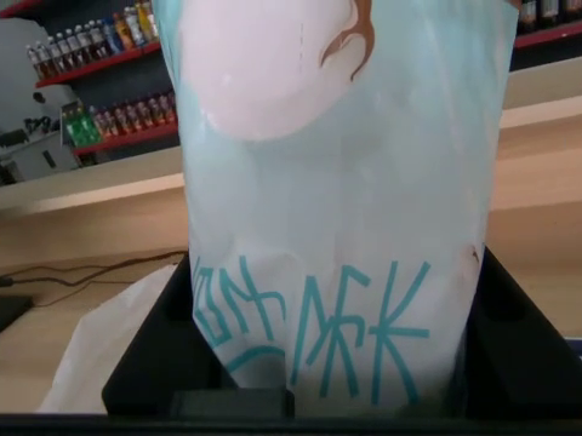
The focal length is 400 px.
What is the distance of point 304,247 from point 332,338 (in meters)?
0.017

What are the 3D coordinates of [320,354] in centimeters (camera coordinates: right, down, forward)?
(0.5, 2.4, 7.0)

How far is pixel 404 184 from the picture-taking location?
0.064m

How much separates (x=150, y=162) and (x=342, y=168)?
1.990 ft

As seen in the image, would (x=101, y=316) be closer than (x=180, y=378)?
No

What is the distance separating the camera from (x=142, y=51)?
6.227 ft

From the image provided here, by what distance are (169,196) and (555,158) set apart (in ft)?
1.861

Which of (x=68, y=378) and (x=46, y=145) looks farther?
(x=46, y=145)

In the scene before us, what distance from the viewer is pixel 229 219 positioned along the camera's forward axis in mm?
70

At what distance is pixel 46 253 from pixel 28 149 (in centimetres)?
244.0

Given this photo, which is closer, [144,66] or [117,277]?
[117,277]

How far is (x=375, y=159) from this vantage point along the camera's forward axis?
6.3cm

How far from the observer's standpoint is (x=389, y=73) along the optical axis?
6.0 cm

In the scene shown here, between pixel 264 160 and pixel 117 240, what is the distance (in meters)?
0.764

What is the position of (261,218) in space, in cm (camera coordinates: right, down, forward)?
(-0.5, 0.0, 6.7)

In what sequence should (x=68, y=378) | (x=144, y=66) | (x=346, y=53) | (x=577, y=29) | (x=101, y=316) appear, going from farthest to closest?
(x=144, y=66), (x=577, y=29), (x=101, y=316), (x=68, y=378), (x=346, y=53)

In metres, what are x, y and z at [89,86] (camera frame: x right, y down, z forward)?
(-1.105, -0.722, 2.198)

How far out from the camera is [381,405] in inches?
2.85

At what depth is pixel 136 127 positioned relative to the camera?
2030mm

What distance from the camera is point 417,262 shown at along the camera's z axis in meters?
0.067

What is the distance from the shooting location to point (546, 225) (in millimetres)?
487

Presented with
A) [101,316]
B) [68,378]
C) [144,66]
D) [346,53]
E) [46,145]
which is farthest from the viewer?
[46,145]

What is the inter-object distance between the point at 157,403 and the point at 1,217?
2.408 feet
